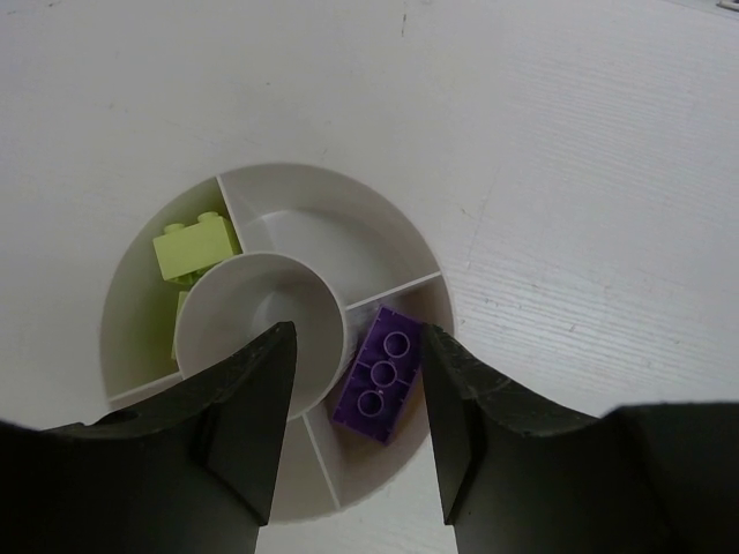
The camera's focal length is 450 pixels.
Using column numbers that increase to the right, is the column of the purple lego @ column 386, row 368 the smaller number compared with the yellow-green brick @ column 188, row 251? no
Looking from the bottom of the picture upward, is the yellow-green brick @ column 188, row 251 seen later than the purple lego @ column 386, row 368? yes
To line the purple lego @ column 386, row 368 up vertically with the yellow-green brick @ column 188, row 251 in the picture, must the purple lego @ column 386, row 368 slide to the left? yes
